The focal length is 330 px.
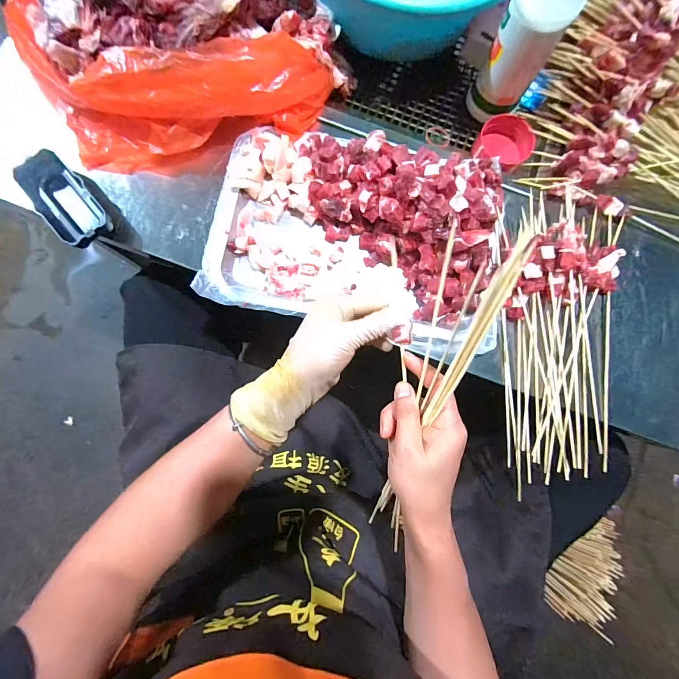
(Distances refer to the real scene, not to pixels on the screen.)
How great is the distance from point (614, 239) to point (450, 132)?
236 millimetres

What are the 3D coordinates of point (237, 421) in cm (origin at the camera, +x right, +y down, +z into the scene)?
(-8.3, 6.7, 27.3)

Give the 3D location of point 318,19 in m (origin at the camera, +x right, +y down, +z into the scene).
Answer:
(-0.024, -0.364, 0.379)

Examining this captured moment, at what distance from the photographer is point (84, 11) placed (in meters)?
0.339

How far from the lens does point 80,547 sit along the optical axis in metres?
0.252

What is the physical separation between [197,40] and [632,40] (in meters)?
0.450

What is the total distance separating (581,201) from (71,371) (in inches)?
45.80

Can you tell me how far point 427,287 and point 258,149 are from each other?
0.243 metres

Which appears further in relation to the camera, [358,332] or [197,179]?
[197,179]

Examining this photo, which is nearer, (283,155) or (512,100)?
(283,155)

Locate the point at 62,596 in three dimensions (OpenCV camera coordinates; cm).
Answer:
(-18.0, 16.8, 21.7)

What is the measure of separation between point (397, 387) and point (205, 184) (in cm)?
31.6

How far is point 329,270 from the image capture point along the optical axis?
0.377 metres

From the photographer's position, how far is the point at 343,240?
1.263 feet

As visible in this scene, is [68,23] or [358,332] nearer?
[358,332]

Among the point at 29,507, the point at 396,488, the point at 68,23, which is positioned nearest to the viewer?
the point at 396,488

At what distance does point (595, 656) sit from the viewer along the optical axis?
1086 millimetres

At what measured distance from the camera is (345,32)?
0.419 m

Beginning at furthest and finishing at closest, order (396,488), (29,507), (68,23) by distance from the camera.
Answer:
1. (29,507)
2. (68,23)
3. (396,488)

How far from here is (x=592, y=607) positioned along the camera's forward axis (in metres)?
0.519

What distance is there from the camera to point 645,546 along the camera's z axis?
103.9 centimetres

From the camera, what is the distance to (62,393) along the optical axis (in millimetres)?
902

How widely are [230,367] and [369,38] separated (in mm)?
456
